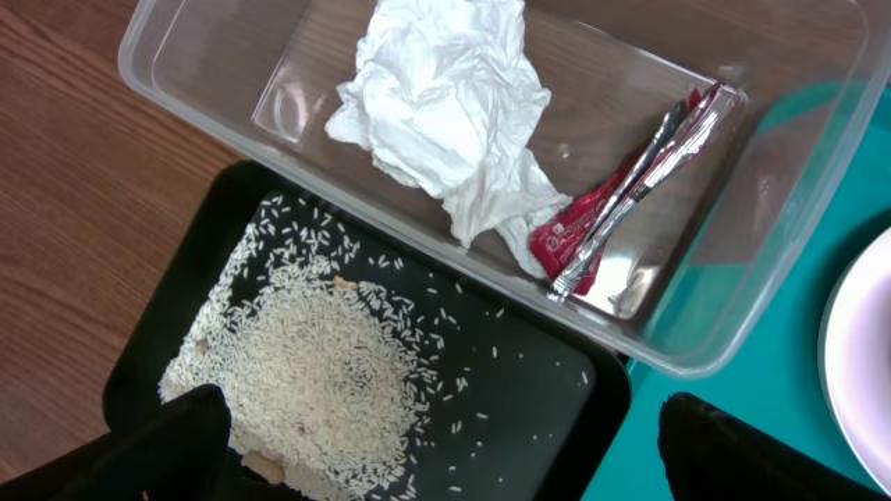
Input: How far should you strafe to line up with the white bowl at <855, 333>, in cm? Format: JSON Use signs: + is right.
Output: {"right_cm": 22.4}
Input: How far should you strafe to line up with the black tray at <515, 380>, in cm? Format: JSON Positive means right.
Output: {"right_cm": 4.3}
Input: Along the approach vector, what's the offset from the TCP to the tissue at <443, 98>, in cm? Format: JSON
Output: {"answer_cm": 21.0}
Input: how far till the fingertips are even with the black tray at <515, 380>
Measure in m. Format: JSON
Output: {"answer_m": 0.147}
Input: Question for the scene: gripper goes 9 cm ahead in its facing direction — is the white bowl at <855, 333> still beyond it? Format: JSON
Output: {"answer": true}
